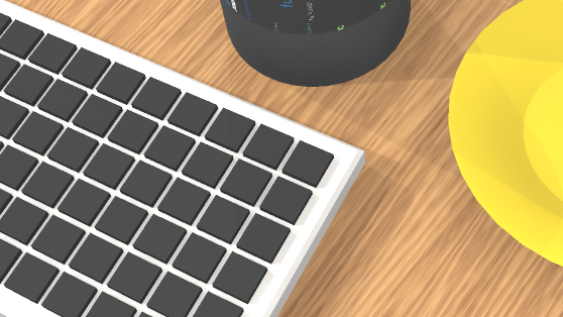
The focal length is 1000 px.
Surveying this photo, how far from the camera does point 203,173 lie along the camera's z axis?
420 mm

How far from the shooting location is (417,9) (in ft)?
1.548

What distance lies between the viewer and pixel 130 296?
1.300ft

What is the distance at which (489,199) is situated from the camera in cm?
40.1

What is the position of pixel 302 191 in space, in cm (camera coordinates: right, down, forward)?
(0.8, 1.3, 41.2)

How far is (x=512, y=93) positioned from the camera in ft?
1.425

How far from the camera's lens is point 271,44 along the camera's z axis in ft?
1.427

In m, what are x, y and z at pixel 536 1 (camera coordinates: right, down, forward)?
(0.113, -0.070, 0.446)

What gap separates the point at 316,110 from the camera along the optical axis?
450 mm

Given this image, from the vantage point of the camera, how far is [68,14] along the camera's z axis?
49.2 cm

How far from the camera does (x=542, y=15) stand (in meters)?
0.445
